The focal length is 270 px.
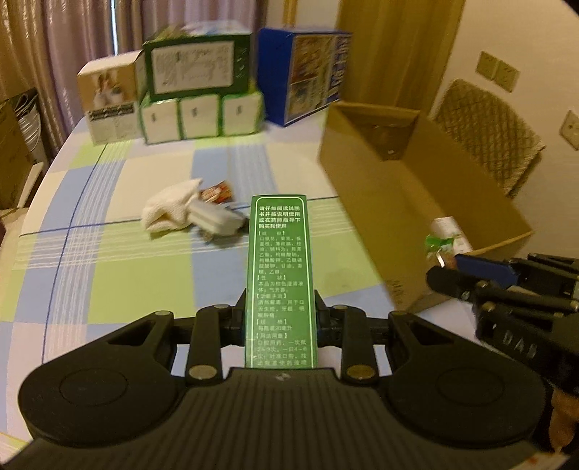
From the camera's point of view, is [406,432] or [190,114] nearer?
[406,432]

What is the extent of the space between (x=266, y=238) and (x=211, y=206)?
0.240 metres

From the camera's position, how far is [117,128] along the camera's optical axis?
1.578 ft

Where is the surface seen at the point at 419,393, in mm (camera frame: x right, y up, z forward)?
(32, -38, 48)

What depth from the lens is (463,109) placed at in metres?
0.707

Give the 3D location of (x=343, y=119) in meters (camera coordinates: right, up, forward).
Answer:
(0.093, 0.167, 0.383)

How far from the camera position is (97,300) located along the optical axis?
11.03 inches

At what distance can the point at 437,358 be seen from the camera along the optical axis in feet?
0.194

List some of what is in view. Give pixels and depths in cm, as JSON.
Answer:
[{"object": "red-printed sachet", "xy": [219, 191], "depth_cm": 40.8}, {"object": "white plug-like adapter", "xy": [217, 220], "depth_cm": 32.6}, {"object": "white cloth", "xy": [170, 206], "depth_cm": 34.5}, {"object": "tall green medicine carton", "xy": [280, 275], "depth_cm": 11.7}]

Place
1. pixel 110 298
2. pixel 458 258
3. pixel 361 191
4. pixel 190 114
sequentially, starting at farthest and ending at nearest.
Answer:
pixel 190 114, pixel 361 191, pixel 110 298, pixel 458 258

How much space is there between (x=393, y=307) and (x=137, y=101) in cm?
59.0

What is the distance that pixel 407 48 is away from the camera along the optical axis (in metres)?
0.686

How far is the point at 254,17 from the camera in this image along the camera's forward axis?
111.0cm

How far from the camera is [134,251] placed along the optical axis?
34.0cm

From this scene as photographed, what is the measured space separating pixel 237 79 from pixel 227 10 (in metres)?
1.083

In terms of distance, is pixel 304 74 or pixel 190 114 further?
pixel 304 74

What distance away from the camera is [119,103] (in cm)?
44.1

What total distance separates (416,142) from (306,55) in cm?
30.1
